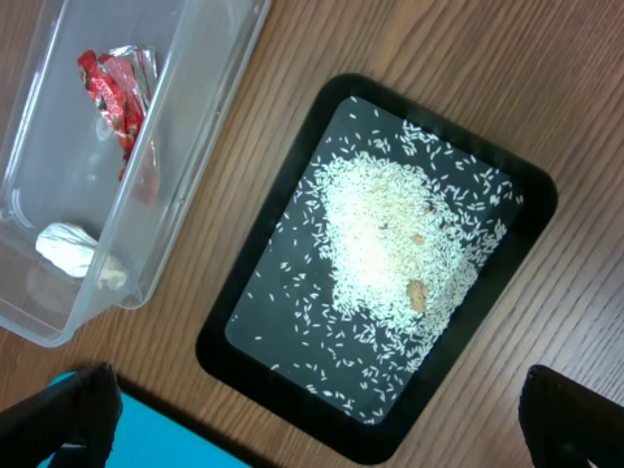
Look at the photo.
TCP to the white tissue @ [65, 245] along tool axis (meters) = 0.264
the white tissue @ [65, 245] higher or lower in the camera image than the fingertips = higher
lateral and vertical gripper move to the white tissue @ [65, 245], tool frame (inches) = 9.0 to the left and 3.8 down
